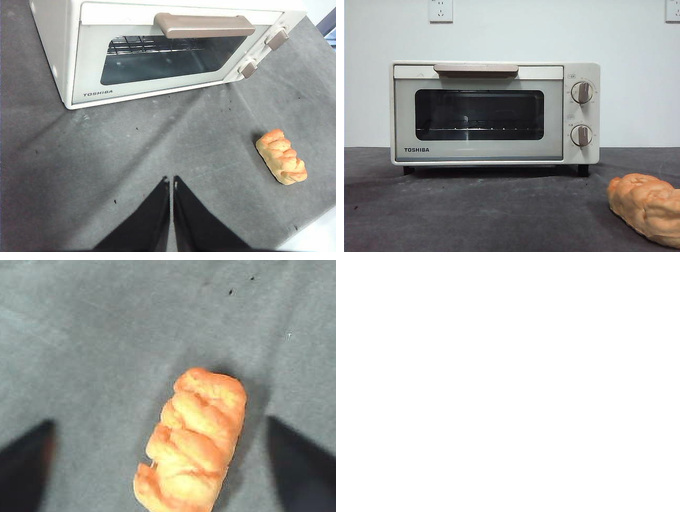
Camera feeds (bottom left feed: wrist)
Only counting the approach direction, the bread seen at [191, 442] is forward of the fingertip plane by 5.7 in.
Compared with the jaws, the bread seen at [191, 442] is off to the right.
